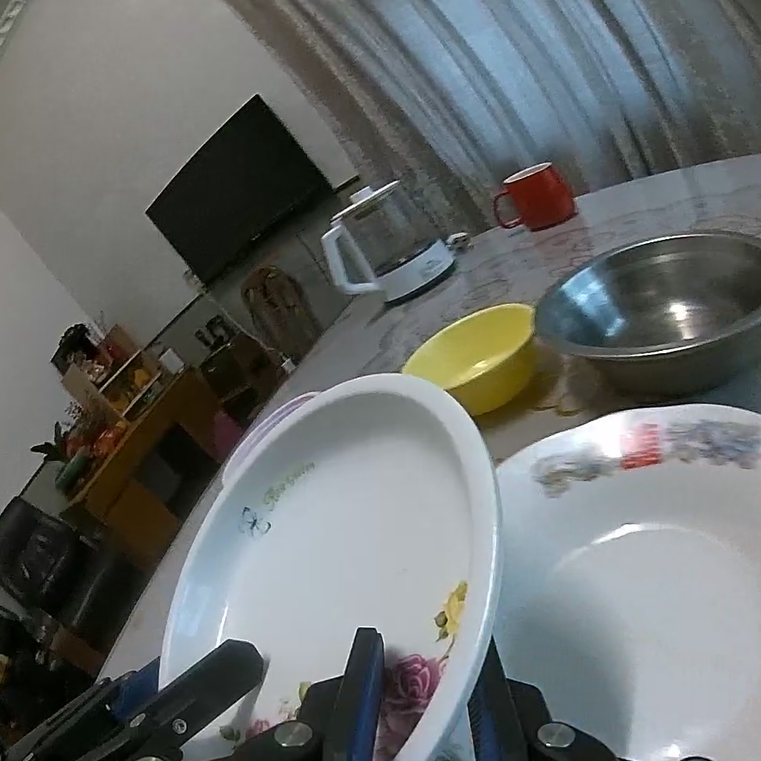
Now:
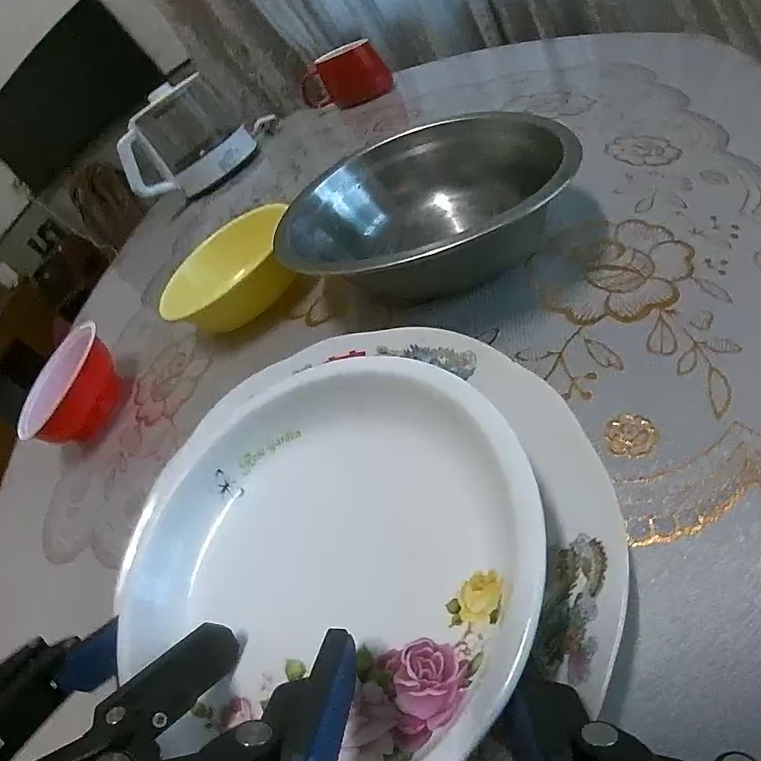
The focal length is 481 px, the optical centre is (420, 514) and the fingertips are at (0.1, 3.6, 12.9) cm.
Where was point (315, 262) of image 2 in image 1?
[578, 346]
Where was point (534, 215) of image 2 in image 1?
out of view
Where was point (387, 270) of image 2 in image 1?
[644, 361]
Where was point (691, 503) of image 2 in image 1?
out of view
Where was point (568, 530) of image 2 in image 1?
out of view
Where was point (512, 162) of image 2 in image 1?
[731, 279]
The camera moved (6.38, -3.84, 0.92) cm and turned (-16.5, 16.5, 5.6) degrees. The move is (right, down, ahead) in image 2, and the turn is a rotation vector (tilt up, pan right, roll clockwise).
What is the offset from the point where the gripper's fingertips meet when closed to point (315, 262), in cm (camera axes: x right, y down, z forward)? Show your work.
In image 1: (578, 346)
Lens distortion: too large to triangulate
Depth ~ 20.5 cm
Right of the camera ~ -5.1 cm
Down from the camera ~ -12.1 cm
From the fingertips = (right, down, depth) - fingertips = (-5.1, -12.1, 20.5) - (0.1, 3.6, 12.9) = (-5.2, -15.7, 7.6) cm
Between the fingers? no
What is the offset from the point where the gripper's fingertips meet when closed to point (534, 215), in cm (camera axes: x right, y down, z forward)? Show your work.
In image 1: out of view, so can't triangulate
Depth ~ 19.3 cm
Right of the camera ~ 5.4 cm
Down from the camera ~ -14.3 cm
From the fingertips = (right, down, depth) - fingertips = (5.4, -14.3, 19.3) - (0.1, 3.6, 12.9) = (5.3, -17.9, 6.4) cm
Between the fingers? no
